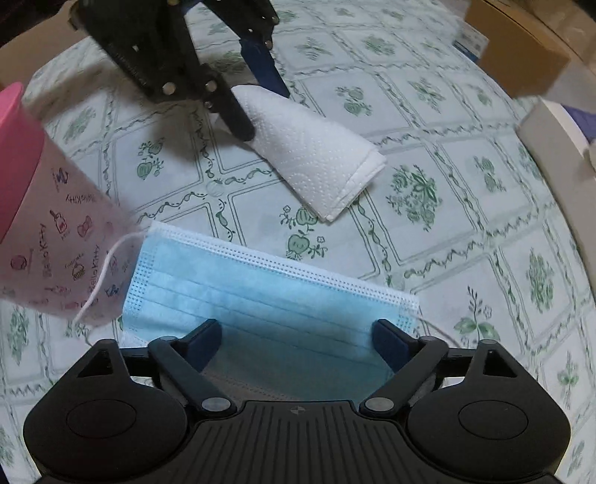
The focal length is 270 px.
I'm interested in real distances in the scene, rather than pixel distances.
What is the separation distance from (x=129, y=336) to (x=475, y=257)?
0.726ft

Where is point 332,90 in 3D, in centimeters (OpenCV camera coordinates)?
(2.9, -13.8, 20.0)

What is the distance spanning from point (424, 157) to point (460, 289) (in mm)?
100

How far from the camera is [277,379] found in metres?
0.133

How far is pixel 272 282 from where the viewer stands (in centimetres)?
14.9

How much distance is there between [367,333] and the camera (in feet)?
0.465

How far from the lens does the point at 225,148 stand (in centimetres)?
17.7

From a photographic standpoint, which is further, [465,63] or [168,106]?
[465,63]

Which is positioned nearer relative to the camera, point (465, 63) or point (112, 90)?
point (112, 90)

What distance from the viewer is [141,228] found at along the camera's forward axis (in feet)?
0.517

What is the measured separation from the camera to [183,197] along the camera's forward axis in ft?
0.538

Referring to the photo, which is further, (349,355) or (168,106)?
(168,106)

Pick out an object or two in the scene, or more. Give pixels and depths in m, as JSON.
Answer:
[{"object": "blue pleated surgical face mask", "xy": [260, 298], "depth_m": 0.146}]

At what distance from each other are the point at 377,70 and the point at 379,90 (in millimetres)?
36

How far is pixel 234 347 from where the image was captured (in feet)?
0.450

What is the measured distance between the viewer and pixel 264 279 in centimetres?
14.9

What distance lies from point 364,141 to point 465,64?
26.7cm

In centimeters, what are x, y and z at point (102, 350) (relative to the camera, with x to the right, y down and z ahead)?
(-6.4, 3.1, 7.1)
